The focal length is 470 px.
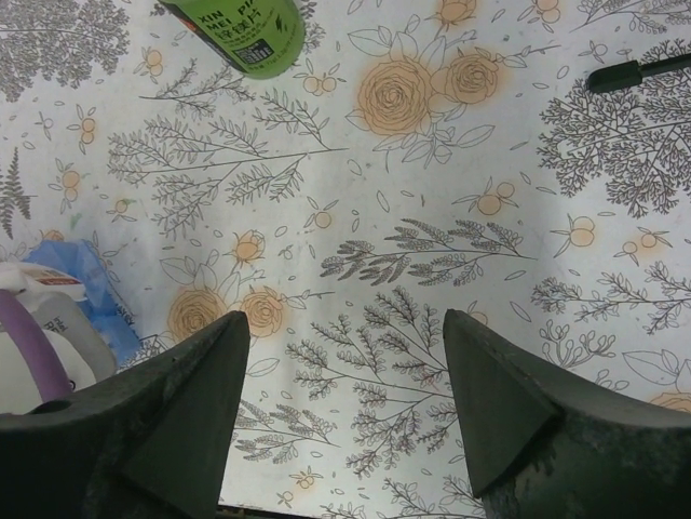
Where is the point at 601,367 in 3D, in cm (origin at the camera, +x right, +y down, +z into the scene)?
(12.7, 5.3, 22.8)

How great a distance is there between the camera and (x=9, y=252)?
31.3 cm

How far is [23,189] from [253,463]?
0.235 meters

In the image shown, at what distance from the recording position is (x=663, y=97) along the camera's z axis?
0.735 ft

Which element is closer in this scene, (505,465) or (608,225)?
(505,465)

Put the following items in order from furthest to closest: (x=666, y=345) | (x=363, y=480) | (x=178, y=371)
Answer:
(x=363, y=480) → (x=666, y=345) → (x=178, y=371)

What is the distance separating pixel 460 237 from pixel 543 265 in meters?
0.044

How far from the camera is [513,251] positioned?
9.41 inches

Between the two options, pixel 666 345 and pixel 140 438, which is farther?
pixel 666 345

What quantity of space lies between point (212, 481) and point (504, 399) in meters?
0.072

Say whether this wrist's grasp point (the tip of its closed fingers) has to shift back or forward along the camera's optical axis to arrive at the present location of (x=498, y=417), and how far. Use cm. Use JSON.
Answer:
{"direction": "back", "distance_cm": 5.2}

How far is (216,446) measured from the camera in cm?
11.5

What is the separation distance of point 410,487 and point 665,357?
0.471 ft

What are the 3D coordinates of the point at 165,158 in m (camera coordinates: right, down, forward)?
(-0.110, -0.062, 0.286)

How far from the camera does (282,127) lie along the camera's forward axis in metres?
0.269

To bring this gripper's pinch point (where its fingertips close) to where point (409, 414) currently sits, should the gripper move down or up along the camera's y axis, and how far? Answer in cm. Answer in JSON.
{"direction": "down", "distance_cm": 6.3}

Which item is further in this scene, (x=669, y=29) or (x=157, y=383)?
(x=669, y=29)

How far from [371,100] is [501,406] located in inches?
7.92

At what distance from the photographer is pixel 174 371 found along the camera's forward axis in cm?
9.5

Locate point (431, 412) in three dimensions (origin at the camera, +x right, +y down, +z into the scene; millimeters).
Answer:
(46, 81, 247)

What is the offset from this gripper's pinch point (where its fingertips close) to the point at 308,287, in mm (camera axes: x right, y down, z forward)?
(-21, -4, 115)

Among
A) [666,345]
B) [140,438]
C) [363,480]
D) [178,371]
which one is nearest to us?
[140,438]

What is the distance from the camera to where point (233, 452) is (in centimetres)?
27.3

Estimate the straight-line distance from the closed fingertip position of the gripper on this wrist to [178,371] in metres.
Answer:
0.064

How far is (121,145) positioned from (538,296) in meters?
0.262

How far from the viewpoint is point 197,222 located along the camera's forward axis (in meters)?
0.281

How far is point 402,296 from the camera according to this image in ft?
0.826
